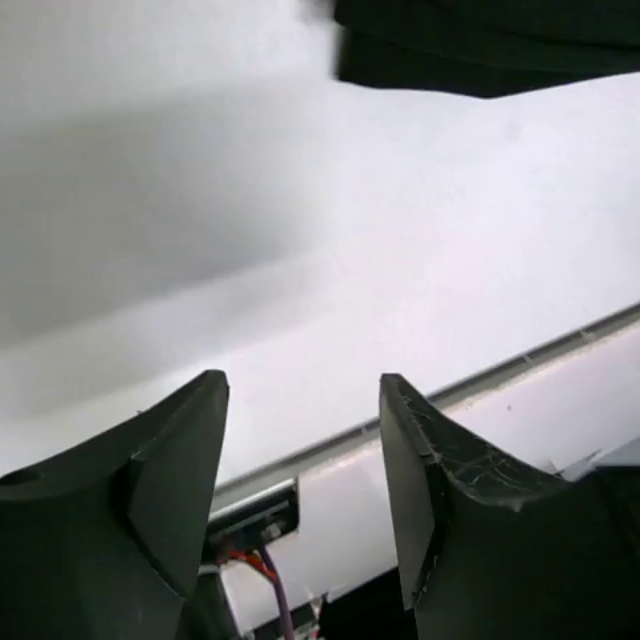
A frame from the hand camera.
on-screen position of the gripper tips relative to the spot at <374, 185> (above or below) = Below.
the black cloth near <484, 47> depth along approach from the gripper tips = 6.9cm.
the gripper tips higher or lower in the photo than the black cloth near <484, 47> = Lower.
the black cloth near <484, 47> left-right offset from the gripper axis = 5.1cm right.
